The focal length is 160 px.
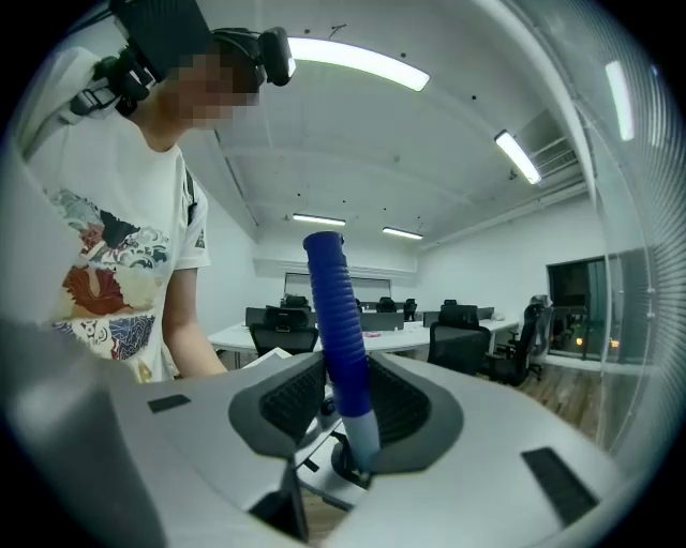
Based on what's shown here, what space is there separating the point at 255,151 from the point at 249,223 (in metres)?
2.179

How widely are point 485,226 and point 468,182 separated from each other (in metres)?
1.222

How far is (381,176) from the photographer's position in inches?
120.15

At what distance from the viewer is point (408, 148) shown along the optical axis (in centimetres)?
231.1

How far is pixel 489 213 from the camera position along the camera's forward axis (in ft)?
9.998

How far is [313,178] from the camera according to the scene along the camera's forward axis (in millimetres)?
3176

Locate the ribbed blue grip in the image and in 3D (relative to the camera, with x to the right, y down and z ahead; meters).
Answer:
[339, 322], at (-0.005, 0.030, 0.100)

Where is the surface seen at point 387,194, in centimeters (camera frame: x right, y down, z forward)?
(97.1, -194.1, 357.1)

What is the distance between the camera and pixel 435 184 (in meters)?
2.988

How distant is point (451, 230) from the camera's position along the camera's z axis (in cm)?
418.2

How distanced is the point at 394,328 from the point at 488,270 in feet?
10.263

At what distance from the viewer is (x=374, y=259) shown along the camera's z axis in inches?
208.16

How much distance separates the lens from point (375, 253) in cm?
530.8

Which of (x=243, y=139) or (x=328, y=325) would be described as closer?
(x=328, y=325)

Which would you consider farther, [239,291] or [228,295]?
[239,291]

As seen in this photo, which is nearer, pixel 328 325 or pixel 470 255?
pixel 328 325

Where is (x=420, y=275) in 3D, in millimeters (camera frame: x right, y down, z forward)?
(2679, 9, 5575)

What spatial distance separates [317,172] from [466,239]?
13.881ft
